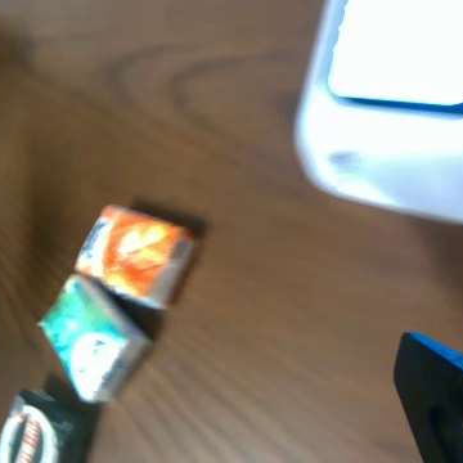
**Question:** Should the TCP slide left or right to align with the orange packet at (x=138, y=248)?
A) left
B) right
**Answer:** A

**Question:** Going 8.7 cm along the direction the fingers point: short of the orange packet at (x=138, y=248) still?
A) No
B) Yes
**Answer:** B

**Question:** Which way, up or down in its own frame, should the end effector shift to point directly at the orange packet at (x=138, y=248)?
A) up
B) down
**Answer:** B

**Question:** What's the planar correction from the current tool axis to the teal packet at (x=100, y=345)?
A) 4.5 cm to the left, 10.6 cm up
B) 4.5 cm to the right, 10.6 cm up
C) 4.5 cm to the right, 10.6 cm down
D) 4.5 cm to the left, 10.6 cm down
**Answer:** D

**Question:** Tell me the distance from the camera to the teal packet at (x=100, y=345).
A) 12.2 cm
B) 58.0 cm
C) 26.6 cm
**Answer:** C

